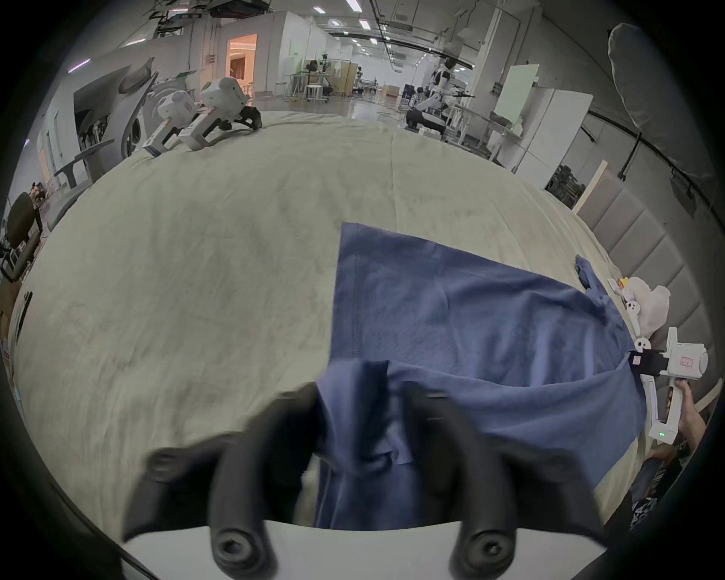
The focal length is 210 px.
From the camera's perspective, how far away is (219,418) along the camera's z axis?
0.313ft

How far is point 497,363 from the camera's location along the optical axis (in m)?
0.146

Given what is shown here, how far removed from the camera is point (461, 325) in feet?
0.534

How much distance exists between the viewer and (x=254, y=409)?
10.5 centimetres

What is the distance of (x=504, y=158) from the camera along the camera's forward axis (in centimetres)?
272.2

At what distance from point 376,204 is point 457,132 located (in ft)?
14.975

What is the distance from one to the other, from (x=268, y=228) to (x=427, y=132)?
327.6 cm

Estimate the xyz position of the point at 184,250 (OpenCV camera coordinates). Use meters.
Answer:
(-0.175, -0.039, 0.160)

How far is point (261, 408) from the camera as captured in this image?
0.350ft

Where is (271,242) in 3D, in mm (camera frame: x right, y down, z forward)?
(-86, -45, 185)

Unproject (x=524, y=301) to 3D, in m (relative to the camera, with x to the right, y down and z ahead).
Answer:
(0.180, 0.013, 0.195)

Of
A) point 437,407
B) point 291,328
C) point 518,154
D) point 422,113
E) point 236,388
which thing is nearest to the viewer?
point 437,407

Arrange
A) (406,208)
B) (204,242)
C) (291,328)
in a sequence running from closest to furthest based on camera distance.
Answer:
(291,328) < (204,242) < (406,208)

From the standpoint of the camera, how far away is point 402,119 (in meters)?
3.303

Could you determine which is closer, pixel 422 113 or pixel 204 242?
pixel 204 242

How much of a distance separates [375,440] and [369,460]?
0.50 inches

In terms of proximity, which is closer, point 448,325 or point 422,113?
point 448,325

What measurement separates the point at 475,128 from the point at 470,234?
521.2 cm

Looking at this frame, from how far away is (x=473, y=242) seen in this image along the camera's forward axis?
0.250 meters

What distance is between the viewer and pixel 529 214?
40.4cm

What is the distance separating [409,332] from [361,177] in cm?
25.0

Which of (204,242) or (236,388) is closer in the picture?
(236,388)

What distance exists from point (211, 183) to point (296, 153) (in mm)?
163
